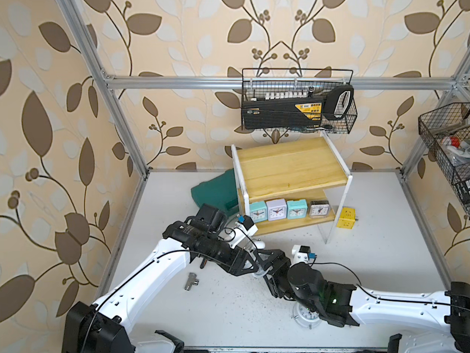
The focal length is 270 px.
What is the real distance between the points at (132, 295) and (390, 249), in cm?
86.9
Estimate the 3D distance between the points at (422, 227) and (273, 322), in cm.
68.6
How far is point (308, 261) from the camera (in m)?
0.74
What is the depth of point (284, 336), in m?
0.81
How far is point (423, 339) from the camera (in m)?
0.57
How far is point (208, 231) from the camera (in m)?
0.63
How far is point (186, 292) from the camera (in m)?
0.89
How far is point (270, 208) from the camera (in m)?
0.83
